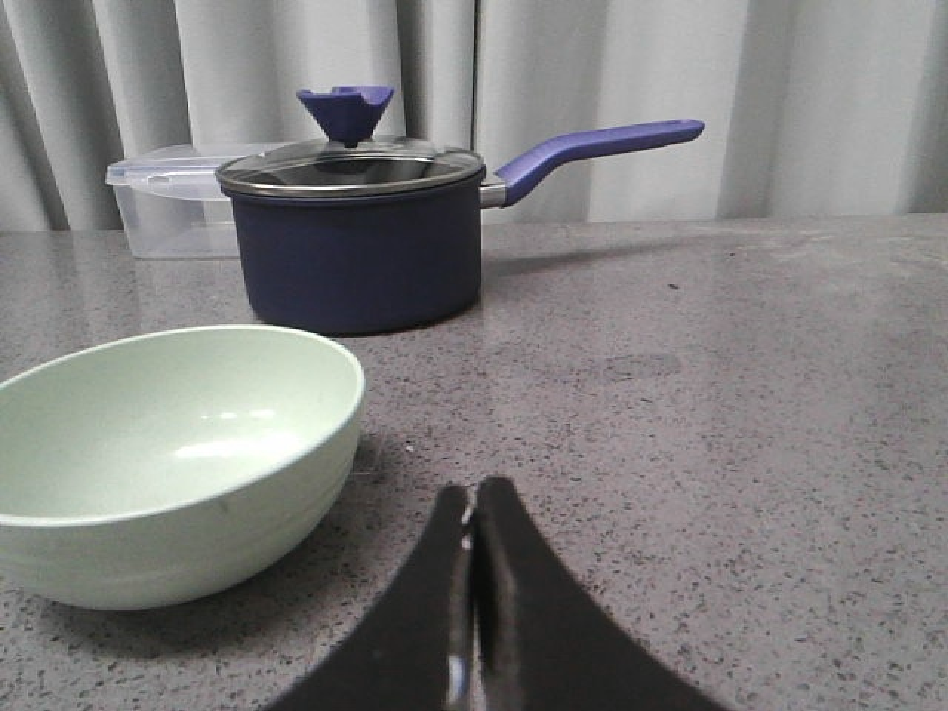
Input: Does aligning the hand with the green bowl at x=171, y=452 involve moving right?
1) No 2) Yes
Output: 1
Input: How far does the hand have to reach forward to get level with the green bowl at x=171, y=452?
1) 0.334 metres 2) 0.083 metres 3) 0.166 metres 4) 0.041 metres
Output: 3
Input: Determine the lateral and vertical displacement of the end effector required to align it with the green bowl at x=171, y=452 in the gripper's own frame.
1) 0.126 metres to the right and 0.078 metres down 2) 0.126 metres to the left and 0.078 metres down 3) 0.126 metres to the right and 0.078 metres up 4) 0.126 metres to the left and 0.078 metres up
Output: 2
